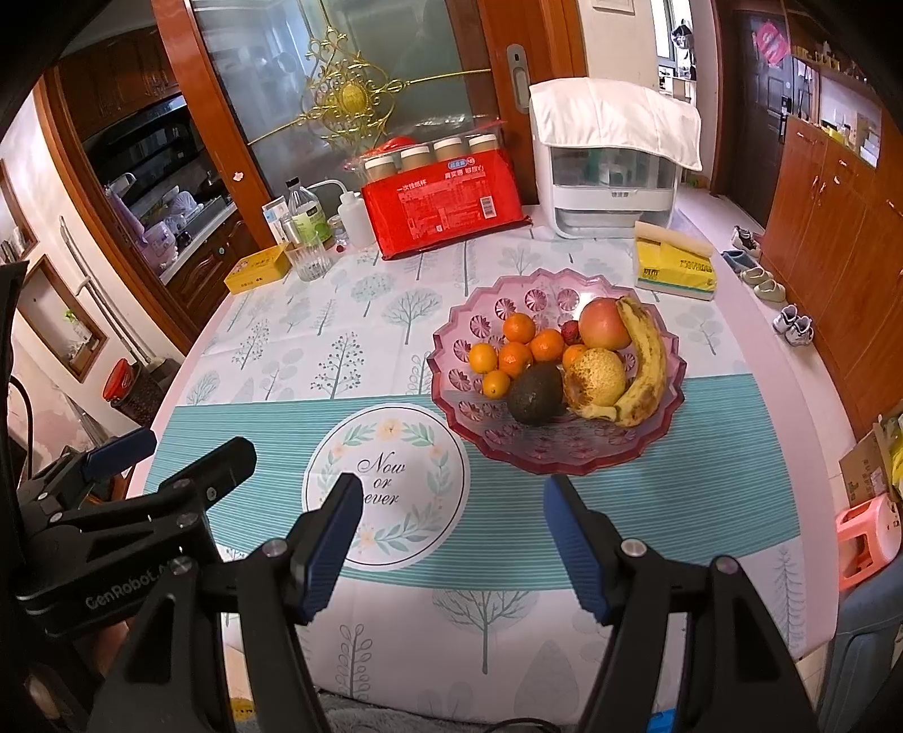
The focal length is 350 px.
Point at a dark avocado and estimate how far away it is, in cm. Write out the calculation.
Location: (535, 393)
Endpoints: (531, 365), (538, 426)
Apparent size = sqrt((538 - 531)^2 + (426 - 365)^2) = 61 px
Physical size: about 6.5 cm
Distance from the camera = focal length * physical size / apparent size = 350 * 6.5 / 61 = 37.3 cm
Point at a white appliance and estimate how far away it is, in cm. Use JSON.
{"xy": [610, 181], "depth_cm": 45.9}
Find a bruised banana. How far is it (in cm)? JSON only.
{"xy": [644, 361], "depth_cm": 30.0}
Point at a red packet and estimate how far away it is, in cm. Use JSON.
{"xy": [446, 210], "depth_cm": 57.4}
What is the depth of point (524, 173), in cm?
63.0
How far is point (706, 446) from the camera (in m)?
0.310
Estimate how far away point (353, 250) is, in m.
0.705
